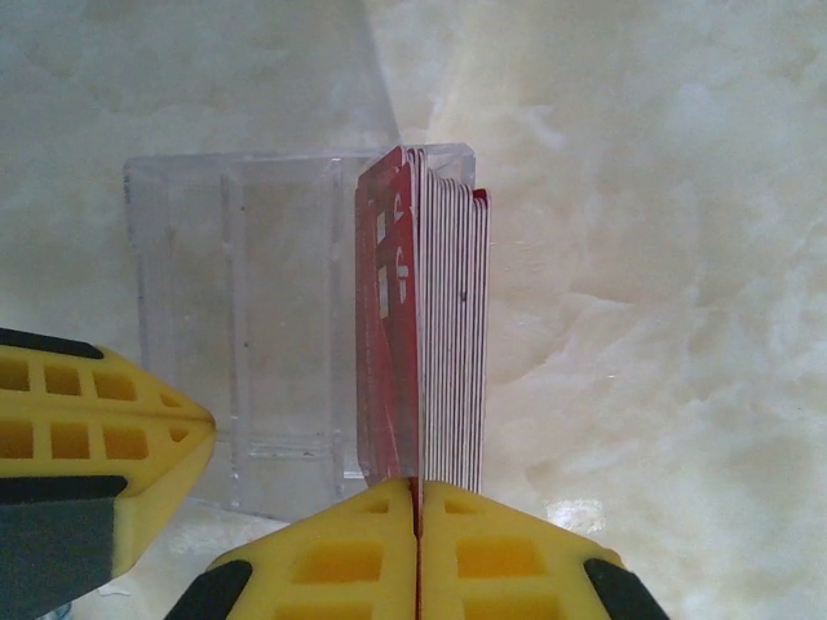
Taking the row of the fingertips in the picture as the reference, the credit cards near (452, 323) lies above it.
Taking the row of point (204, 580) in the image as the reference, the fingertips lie above it.
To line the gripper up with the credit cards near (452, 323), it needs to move 0.3 in right.
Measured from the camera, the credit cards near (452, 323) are 4.1 in away.
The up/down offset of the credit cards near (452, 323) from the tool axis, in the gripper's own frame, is 1.0 in up.
